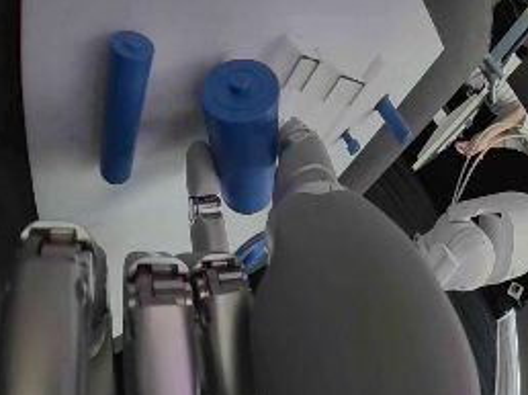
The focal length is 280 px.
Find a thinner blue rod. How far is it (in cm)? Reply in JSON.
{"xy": [121, 101], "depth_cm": 7.8}
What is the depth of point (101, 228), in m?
0.14
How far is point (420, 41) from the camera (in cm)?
21.8
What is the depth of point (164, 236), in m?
0.19
